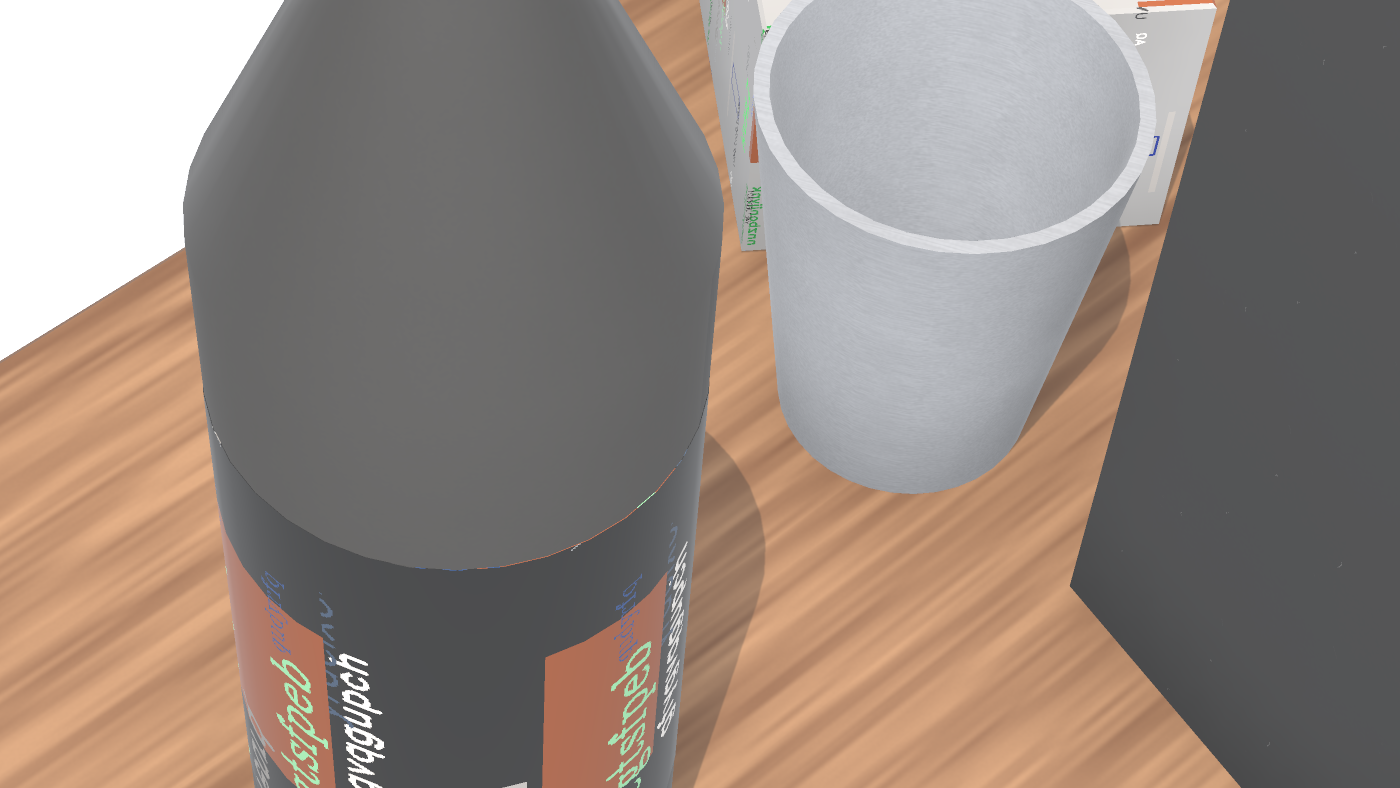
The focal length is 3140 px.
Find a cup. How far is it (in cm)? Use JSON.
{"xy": [939, 159], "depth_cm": 64.1}
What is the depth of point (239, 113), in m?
0.42
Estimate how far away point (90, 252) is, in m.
1.82
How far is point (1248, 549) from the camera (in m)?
0.56
